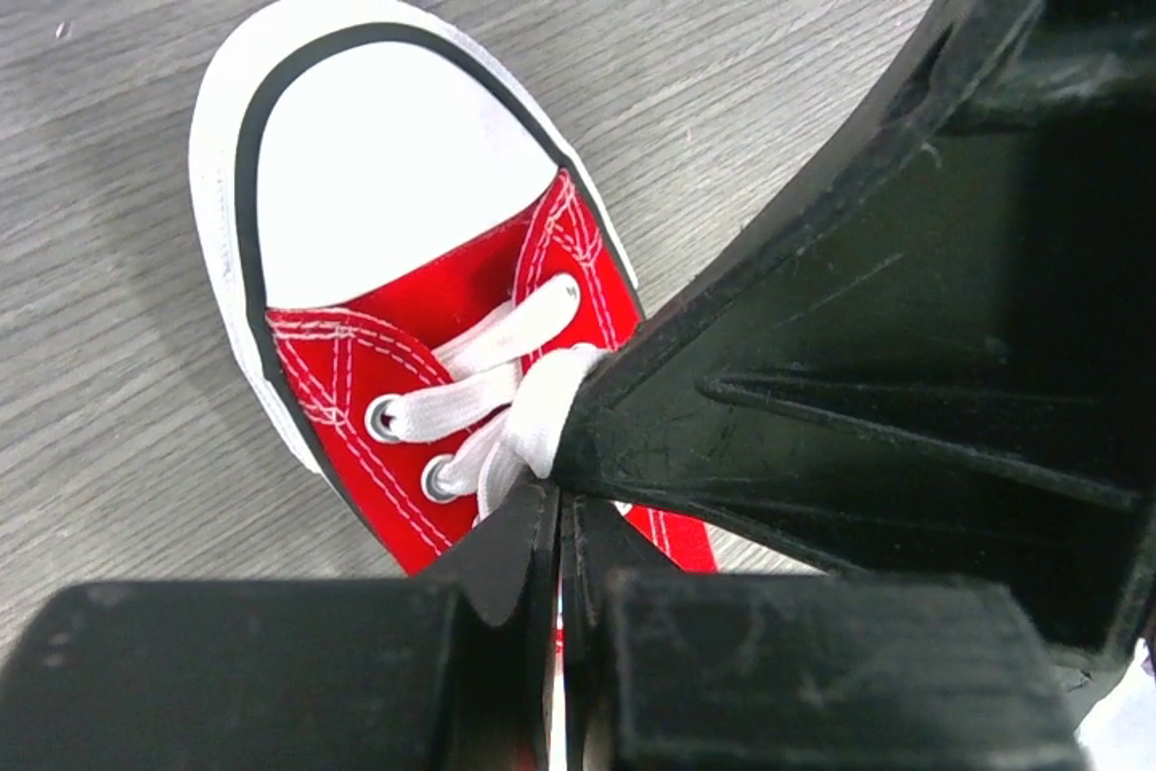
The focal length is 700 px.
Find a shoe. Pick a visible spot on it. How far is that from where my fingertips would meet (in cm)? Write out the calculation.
Where the fingertips would meet: at (555, 472), depth ≈ 14.9 cm
Shoe: at (426, 281), depth ≈ 13.4 cm
Forward = object depth - fingertip depth = 13.4 - 14.9 = -1.5 cm
Right of the fingertips ≈ -2.5 cm
Down from the fingertips ≈ -3.9 cm
Straight-line distance = sqrt(forward^2 + right^2 + down^2) = sqrt((-1.5)^2 + (-2.5)^2 + (-3.9)^2) = 4.9 cm
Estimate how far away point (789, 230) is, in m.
0.07
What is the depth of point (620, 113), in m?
0.20
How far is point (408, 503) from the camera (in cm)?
13.8
